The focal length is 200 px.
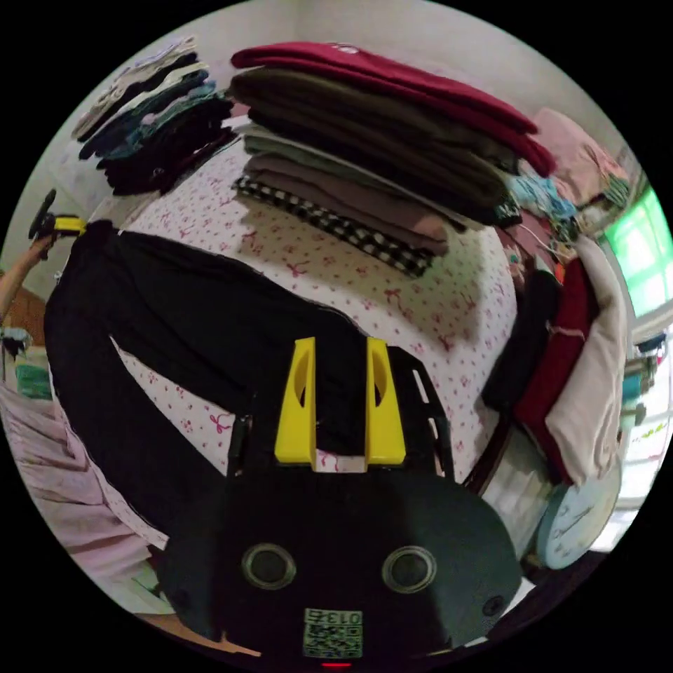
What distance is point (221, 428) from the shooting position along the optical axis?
0.730ft

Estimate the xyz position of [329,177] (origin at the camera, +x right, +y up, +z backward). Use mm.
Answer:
(-11, 235, -225)

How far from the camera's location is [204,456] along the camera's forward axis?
210 mm

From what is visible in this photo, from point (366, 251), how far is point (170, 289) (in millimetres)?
332

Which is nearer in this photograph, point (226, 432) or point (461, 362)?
point (226, 432)

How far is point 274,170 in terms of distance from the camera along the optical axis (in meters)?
0.233

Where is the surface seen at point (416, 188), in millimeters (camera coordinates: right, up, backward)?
(99, 193, -192)

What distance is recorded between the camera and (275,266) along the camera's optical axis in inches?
11.06

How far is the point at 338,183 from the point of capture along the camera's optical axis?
0.229 metres

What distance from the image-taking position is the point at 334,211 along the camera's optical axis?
0.877 feet

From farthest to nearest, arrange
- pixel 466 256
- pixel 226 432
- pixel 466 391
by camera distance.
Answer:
1. pixel 466 256
2. pixel 466 391
3. pixel 226 432

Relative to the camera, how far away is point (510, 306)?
325mm

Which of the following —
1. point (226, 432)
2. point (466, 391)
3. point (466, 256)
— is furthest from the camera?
point (466, 256)

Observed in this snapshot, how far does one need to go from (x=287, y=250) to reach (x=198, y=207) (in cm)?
25.2

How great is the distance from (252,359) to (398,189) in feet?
0.983

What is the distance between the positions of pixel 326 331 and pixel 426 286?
0.190 m

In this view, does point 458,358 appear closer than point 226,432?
No

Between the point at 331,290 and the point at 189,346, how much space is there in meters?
0.220

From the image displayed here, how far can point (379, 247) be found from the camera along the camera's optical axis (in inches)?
11.41

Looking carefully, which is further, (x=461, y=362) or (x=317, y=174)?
(x=461, y=362)

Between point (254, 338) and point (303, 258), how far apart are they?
0.146 m

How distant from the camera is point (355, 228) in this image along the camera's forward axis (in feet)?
0.928

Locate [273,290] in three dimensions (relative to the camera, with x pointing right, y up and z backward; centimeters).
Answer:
(-8.9, 7.0, -25.7)
